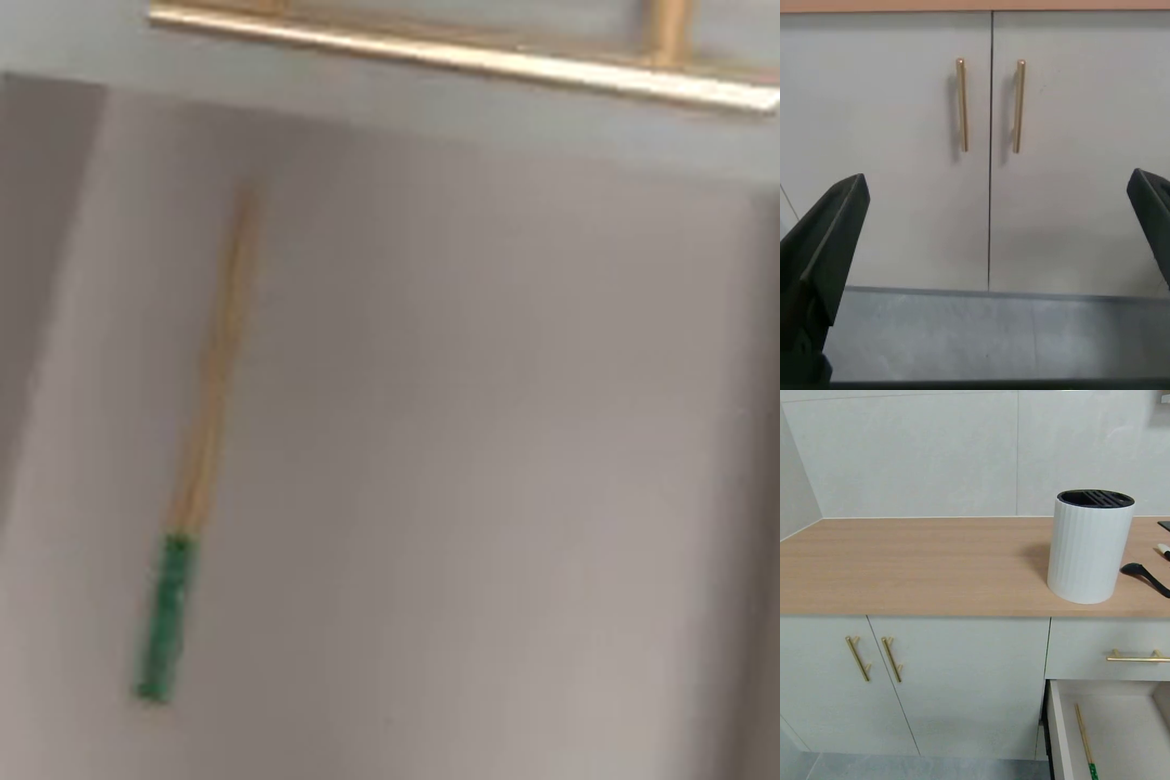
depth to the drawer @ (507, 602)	594 mm
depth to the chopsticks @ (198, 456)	592 mm
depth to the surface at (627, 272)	593 mm
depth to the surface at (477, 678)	587 mm
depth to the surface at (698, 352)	603 mm
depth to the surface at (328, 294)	606 mm
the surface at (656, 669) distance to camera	591 mm
